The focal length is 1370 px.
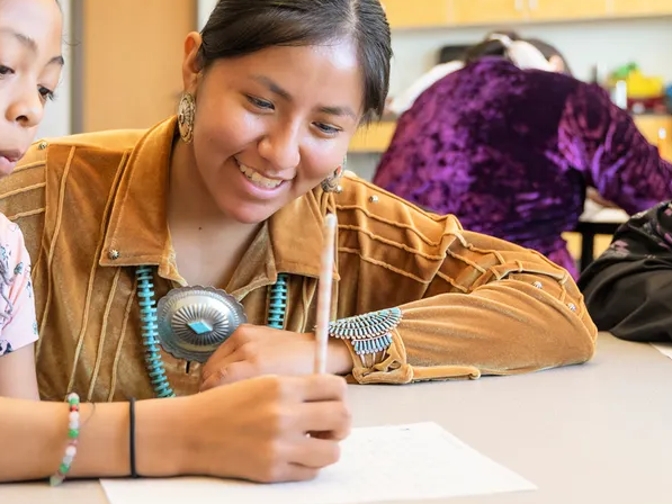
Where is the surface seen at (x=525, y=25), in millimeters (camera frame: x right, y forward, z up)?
(933, 7007, 1134)

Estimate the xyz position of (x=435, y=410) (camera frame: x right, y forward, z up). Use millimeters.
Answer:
(87, 1241, -141)

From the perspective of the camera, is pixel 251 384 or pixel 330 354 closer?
pixel 251 384

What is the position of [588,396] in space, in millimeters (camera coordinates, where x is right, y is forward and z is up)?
(233, 1317, -135)

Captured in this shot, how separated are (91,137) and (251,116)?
25 centimetres

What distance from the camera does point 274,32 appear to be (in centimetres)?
141

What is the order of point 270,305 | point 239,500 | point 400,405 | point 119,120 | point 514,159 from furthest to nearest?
1. point 119,120
2. point 514,159
3. point 270,305
4. point 400,405
5. point 239,500

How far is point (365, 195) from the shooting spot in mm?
1606

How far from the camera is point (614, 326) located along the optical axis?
1.75 m

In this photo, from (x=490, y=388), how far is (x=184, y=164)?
43cm

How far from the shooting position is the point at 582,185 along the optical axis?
284 cm

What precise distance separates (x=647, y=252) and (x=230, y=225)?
615 millimetres

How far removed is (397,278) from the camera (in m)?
1.59

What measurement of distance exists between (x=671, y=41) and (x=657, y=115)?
0.46 meters

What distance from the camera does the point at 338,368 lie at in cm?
136

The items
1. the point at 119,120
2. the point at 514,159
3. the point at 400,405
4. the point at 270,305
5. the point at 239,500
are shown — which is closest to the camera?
the point at 239,500

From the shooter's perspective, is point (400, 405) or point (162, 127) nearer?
point (400, 405)

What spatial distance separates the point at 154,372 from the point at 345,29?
16.4 inches

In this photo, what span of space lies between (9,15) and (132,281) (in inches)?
15.7

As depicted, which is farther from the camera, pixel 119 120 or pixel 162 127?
pixel 119 120

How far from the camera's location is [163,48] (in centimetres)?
805

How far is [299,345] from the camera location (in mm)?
1287

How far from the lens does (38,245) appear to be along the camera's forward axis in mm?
1473
